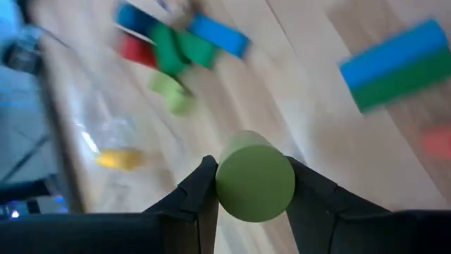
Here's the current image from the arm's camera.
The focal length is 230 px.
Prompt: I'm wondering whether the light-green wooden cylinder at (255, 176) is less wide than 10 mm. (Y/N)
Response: N

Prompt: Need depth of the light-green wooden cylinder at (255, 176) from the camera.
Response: 0.083 m, roughly.

